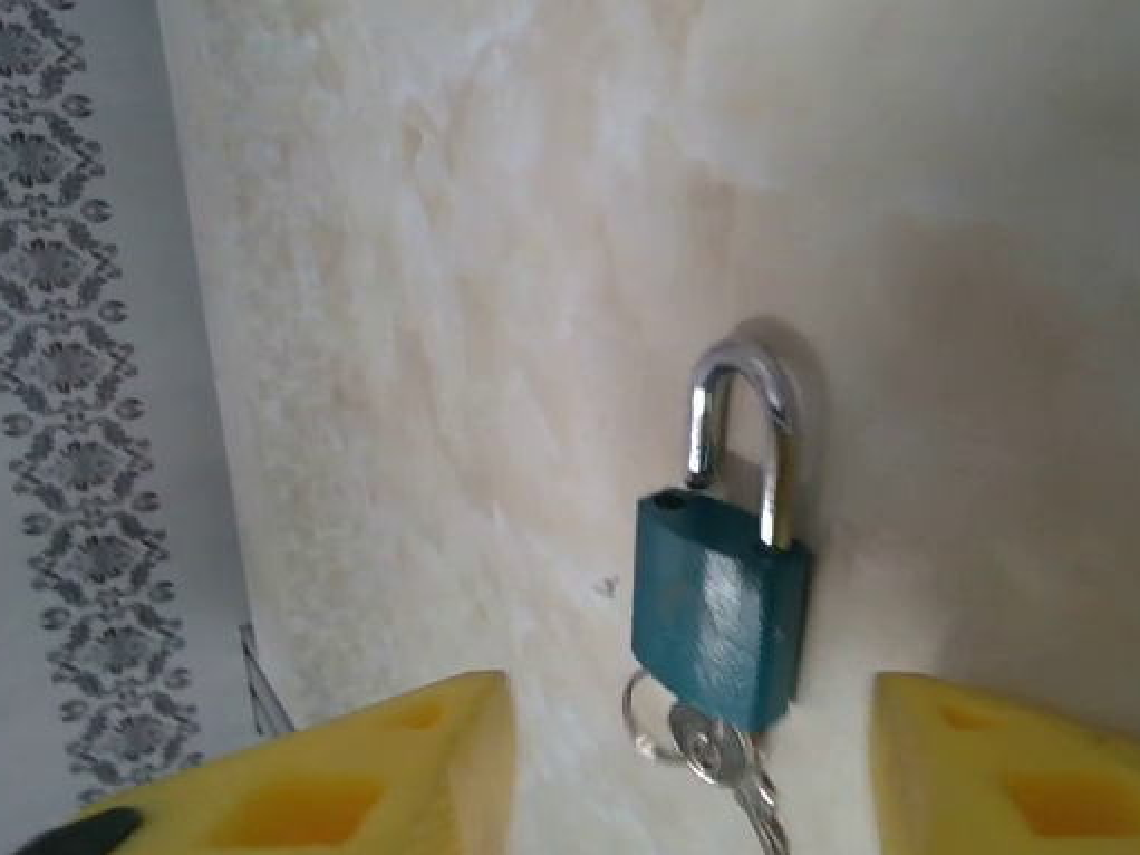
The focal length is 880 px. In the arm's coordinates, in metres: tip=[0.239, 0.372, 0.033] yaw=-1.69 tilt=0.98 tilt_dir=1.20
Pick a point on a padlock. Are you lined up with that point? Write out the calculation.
Padlock: at (719, 570)
Where the gripper would land if lowered straight down: (845, 650)
Gap right in the picture ≈ -0.012 m
Gap up in the picture ≈ 0.009 m
Picture right, in the arm's axes = (cos(yaw), sin(yaw)) = (cos(-1.69), sin(-1.69)) = (-0.119, -0.993)
Picture up, in the arm's axes = (-sin(yaw), cos(yaw)) = (0.993, -0.119)
Move = gap right × picture right + gap up × picture up = -0.012 × (-0.119, -0.993) + 0.009 × (0.993, -0.119) = (0.010, 0.011) m
Goal = tip + move = (0.239, 0.372) + (0.010, 0.011) = (0.249, 0.383) m
Distance to move = √(0.010² + 0.011²) = 0.015 m
Lined up (within 0.02 m)? 0.015 < 0.02, so yes
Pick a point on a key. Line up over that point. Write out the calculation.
Key: at (719, 753)
Where the gripper would land if lowered straight down: (845, 650)
Gap right in the picture ≈ -0.023 m
Gap up in the picture ≈ -0.028 m
Picture right, in the arm's axes = (cos(yaw), sin(yaw)) = (cos(-1.69), sin(-1.69)) = (-0.119, -0.993)
Picture up, in the arm's axes = (-sin(yaw), cos(yaw)) = (0.993, -0.119)
Move = gap right × picture right + gap up × picture up = -0.023 × (-0.119, -0.993) + (-0.028) × (0.993, -0.119) = (-0.025, 0.026) m
Goal = tip + move = (0.239, 0.372) + (-0.025, 0.026) = (0.214, 0.398) m
Distance to move = √((-0.025)² + 0.026²) = 0.036 m
Lined up already (within 0.02 m)? 0.036 ≥ 0.02, so no
